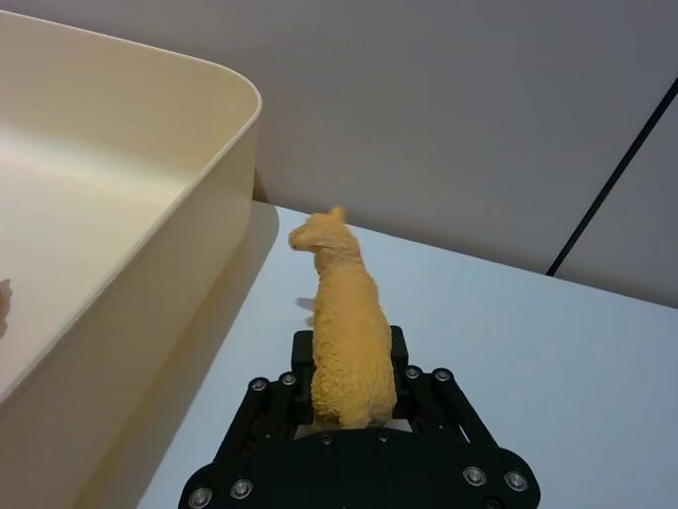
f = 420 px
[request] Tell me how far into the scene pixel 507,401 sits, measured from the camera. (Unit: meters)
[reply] 0.203m
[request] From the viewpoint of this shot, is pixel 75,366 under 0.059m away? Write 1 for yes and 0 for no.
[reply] 0
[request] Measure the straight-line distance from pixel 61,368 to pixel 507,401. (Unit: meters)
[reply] 0.187m
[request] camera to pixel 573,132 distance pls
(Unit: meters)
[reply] 0.224m
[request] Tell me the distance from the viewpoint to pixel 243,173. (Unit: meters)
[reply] 0.197m
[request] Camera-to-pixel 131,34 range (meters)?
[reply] 0.240m
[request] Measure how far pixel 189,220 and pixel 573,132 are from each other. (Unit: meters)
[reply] 0.203m
